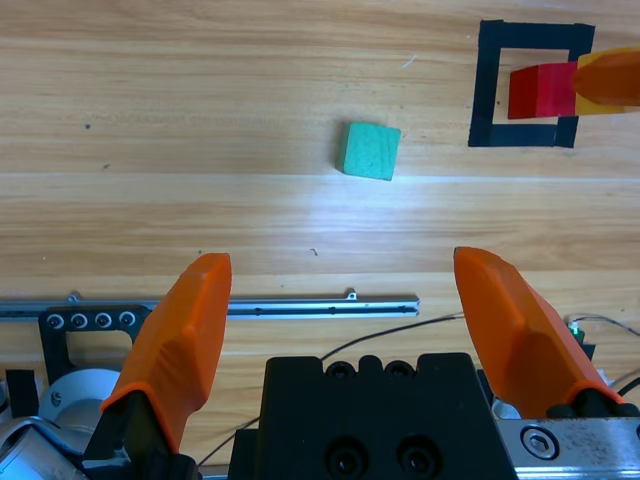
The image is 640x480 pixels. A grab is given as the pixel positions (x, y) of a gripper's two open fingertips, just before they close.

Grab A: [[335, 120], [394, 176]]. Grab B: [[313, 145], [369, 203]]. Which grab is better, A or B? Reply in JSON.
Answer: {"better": "A", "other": "slips"}

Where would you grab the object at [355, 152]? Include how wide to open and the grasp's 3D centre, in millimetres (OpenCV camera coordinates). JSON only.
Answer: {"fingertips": [[327, 146], [399, 156]], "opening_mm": 63, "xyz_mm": [38, -78, 334]}

